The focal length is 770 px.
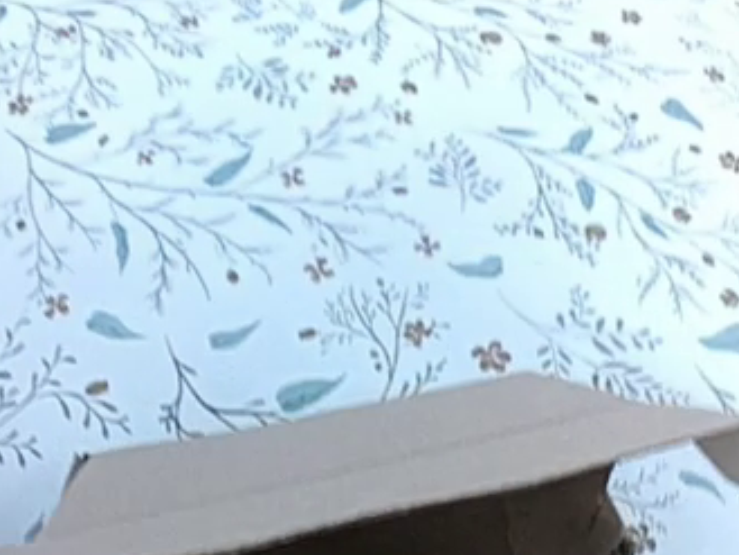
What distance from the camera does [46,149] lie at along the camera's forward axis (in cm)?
42.3

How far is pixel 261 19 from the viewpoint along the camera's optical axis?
1.609 ft

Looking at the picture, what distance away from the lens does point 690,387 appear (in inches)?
12.99

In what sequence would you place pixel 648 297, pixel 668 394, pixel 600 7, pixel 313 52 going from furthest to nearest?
pixel 600 7
pixel 313 52
pixel 648 297
pixel 668 394

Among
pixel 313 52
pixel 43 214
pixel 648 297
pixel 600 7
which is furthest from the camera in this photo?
pixel 600 7

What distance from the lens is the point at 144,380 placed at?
1.105 ft

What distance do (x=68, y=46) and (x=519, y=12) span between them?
1.015 ft

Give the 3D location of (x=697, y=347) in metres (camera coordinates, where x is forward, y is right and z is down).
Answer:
(0.342, 0.156, 0.034)

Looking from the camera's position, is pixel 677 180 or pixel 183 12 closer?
pixel 677 180

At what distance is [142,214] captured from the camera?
1.289 feet

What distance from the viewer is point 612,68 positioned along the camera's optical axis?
0.458 m

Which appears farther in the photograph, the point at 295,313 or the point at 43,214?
the point at 43,214

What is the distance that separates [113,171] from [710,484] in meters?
0.345

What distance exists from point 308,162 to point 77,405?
17.7cm

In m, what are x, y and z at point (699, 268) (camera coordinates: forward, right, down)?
(0.369, 0.169, -0.004)

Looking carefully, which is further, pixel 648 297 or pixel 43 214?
pixel 43 214

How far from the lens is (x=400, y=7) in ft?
1.626

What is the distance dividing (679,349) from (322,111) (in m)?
0.237

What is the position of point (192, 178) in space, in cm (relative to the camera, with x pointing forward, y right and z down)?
(40.7, -9.6, -5.3)

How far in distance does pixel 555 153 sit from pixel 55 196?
0.281 m

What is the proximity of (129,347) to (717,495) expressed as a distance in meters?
0.274

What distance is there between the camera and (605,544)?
0.706ft

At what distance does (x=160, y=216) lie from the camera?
39.1 centimetres
